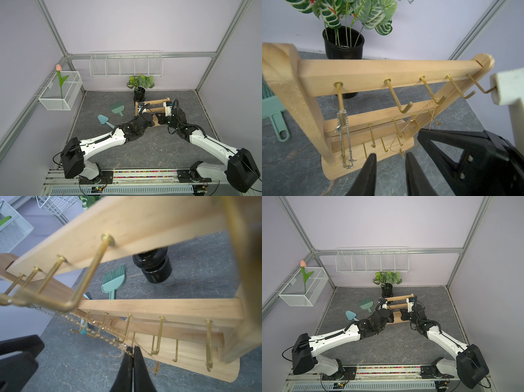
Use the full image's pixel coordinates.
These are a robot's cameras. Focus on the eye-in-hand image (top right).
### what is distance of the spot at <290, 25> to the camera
380 mm

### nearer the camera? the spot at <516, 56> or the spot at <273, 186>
The spot at <273, 186>

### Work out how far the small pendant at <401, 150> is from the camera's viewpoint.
317 mm

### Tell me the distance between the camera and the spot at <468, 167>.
117 mm

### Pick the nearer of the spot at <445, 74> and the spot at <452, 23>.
The spot at <445, 74>

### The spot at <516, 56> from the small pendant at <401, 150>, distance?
589 mm

